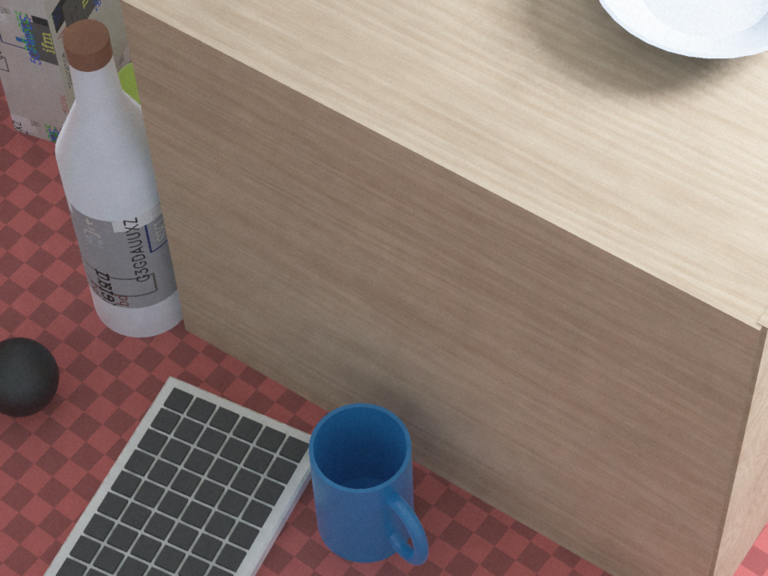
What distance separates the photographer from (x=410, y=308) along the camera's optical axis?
1.37m

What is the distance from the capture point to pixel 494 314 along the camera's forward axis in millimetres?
1308

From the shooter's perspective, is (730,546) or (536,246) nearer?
(536,246)

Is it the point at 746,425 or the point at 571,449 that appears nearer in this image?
the point at 746,425

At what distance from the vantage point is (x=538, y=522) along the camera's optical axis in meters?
1.49

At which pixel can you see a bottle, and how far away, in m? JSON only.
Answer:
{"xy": [114, 193], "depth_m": 1.450}

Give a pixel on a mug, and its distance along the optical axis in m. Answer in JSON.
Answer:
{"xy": [365, 462], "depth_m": 1.507}

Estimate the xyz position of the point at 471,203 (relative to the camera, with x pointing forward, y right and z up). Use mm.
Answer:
(1228, 50, 49)

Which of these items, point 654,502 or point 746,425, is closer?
point 746,425

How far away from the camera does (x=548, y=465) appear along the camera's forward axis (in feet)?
4.64

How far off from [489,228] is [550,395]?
0.15 meters

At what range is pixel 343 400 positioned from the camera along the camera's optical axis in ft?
5.02

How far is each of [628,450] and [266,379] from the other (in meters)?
0.34

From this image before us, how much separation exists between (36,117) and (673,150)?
64.4cm

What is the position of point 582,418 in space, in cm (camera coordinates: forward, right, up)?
(133.9, 12.5, -8.2)

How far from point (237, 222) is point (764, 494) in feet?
1.30

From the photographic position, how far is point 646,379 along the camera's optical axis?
4.127ft

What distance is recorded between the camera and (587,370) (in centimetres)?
129.0

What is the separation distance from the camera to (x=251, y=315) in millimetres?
1517
